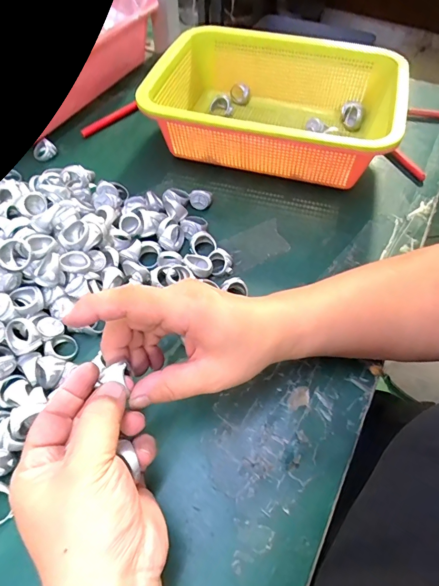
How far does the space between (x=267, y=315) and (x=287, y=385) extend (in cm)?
8.0

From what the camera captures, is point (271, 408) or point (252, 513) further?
point (271, 408)

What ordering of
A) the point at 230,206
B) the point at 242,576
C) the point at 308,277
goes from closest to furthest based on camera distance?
1. the point at 242,576
2. the point at 308,277
3. the point at 230,206

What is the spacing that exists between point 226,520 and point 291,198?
309 millimetres

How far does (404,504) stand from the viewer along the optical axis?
17.8cm

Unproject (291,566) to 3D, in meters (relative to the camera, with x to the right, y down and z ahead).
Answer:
(0.044, 0.167, 0.230)

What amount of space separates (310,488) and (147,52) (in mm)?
635

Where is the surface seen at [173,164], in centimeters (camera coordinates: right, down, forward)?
(-5.4, -15.0, 44.1)

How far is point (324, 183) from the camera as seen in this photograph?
0.405m

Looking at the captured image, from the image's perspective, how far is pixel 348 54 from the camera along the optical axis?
436 millimetres

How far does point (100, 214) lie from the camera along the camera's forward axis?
0.344 metres

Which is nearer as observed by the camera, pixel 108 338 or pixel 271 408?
pixel 108 338

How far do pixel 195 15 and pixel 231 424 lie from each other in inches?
71.44

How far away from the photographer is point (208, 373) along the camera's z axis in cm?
22.7

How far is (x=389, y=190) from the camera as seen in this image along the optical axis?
0.418m

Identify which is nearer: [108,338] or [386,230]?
[108,338]

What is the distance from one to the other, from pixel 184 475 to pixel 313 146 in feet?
1.000

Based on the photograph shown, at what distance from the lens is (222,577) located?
0.746 ft

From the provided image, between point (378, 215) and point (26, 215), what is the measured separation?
0.342m

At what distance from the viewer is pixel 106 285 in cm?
32.0

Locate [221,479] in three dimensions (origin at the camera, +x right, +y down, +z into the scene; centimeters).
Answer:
(0.1, 12.7, 25.7)

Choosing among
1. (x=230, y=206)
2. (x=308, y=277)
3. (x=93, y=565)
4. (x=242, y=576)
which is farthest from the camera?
(x=230, y=206)

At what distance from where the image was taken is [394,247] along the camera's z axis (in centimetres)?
37.1
